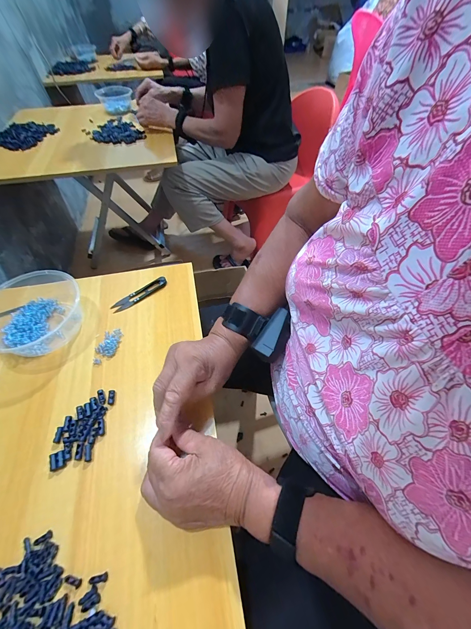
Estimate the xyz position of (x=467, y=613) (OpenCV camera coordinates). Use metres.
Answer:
(0.143, 0.184, 0.160)

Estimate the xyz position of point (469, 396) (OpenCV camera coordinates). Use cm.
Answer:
(12.6, 4.4, 14.0)

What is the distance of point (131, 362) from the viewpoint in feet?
1.254

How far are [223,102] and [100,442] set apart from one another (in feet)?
2.843

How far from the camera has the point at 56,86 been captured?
1.149 metres

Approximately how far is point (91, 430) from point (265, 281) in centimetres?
29.4

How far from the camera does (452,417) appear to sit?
145 millimetres

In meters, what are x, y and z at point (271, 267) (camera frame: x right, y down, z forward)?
(0.048, -0.064, 0.351)

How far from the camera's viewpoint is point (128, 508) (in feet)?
0.930

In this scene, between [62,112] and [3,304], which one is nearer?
[3,304]

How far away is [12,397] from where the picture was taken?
35.2 centimetres

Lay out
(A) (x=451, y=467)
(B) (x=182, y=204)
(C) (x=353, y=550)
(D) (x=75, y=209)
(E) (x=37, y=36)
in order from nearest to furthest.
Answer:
(A) (x=451, y=467) < (C) (x=353, y=550) < (B) (x=182, y=204) < (E) (x=37, y=36) < (D) (x=75, y=209)

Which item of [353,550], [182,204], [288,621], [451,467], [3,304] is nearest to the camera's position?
[451,467]

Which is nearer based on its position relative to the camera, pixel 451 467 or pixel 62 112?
pixel 451 467

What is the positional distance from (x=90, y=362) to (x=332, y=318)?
342 millimetres

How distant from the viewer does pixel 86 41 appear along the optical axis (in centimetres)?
124.4

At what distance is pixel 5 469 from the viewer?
30.4cm

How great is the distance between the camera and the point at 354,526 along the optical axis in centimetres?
20.6

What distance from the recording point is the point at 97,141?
2.664 ft

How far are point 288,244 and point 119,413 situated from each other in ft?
1.039

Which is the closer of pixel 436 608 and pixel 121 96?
pixel 436 608

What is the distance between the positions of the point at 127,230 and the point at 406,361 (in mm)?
1331

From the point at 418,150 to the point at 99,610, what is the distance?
17.78 inches
